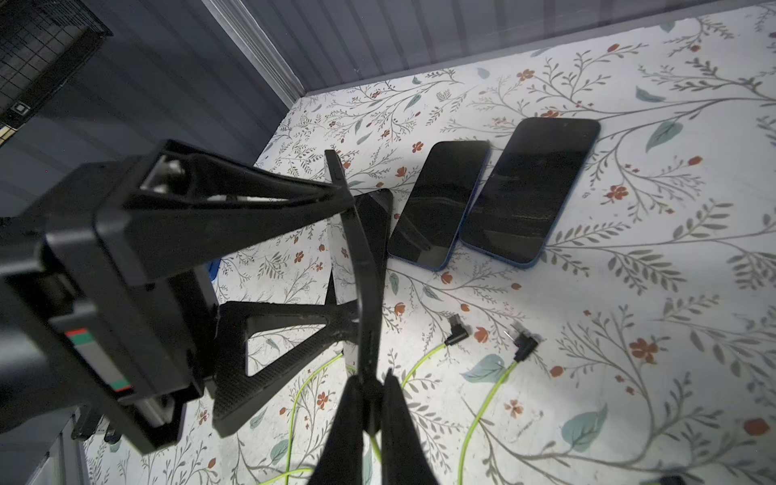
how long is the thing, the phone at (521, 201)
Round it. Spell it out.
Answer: Six inches.
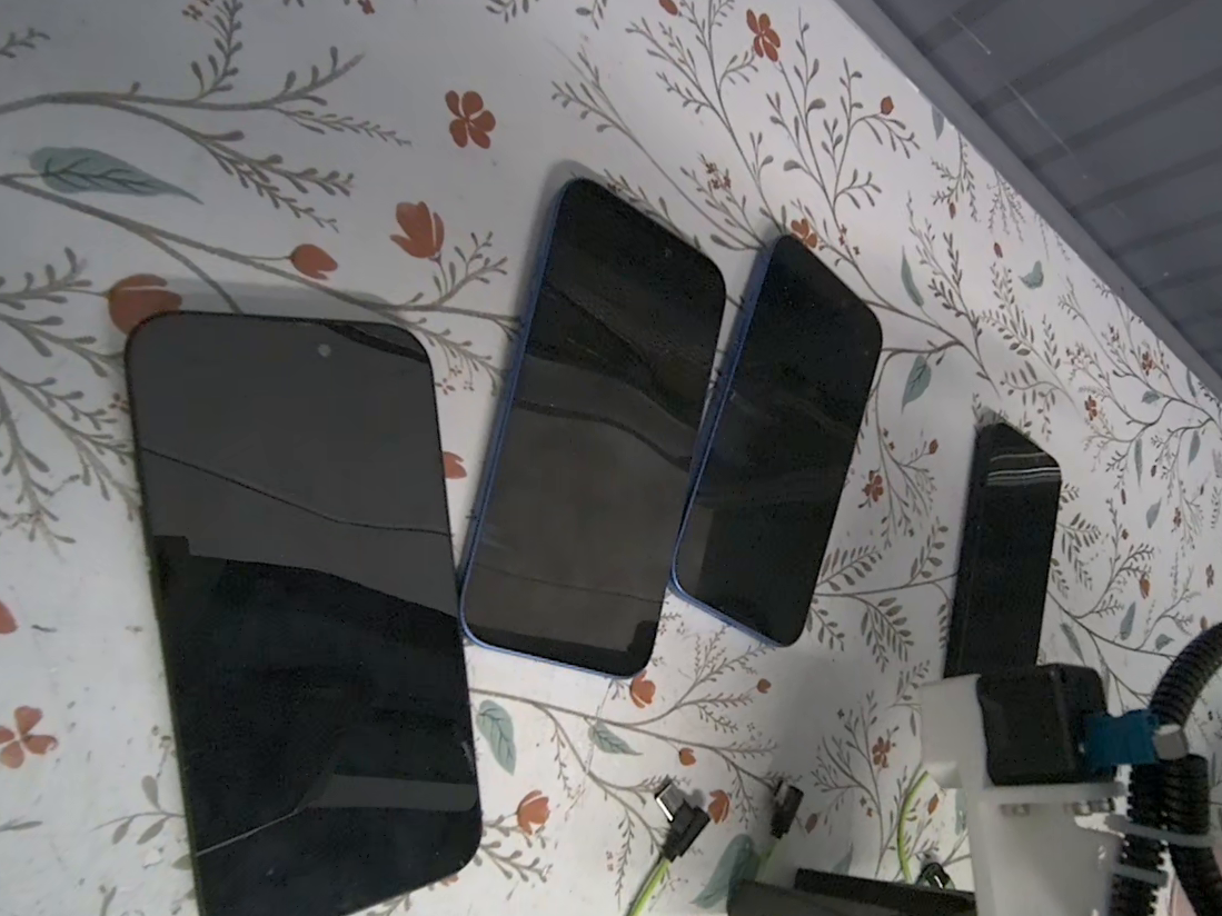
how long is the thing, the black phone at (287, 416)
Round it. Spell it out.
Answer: Six inches.
